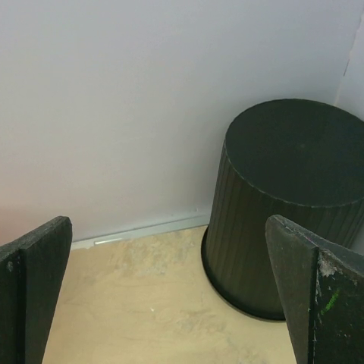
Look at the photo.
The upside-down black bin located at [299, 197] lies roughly 230 millimetres from the fingertips.
